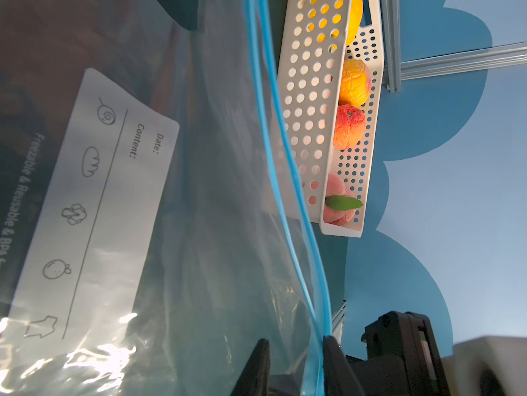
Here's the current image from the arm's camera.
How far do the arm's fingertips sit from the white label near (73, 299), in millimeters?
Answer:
About 114 millimeters
